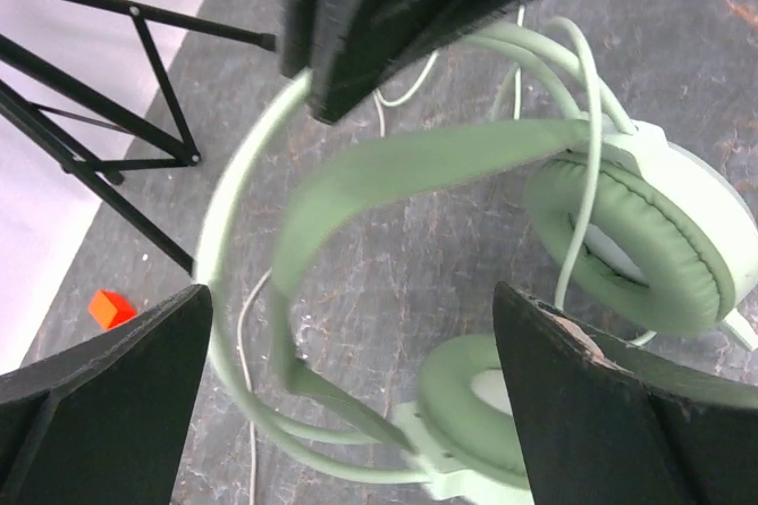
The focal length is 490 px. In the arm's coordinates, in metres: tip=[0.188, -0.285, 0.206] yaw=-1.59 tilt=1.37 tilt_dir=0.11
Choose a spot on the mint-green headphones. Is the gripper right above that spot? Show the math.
Mint-green headphones: at (645, 227)
Going straight down, the gripper lands at: (526, 379)
Gap right in the picture: about 0.081 m
Gap up in the picture: about 0.030 m
Picture right, in the arm's axes = (cos(yaw), sin(yaw)) = (cos(-1.59), sin(-1.59)) = (-0.019, -1.000)
Picture up, in the arm's axes = (-sin(yaw), cos(yaw)) = (1.000, -0.019)
Move = gap right * picture right + gap up * picture up = 0.081 * (-0.019, -1.000) + 0.030 * (1.000, -0.019) = (0.028, -0.082) m
Goal = tip + move = (0.188, -0.285) + (0.028, -0.082) = (0.216, -0.367) m
Distance to move = sqrt(0.028^2 + (-0.082)^2) = 0.087 m
Lined up (within 0.02 m)? 0.087 >= 0.02, so no
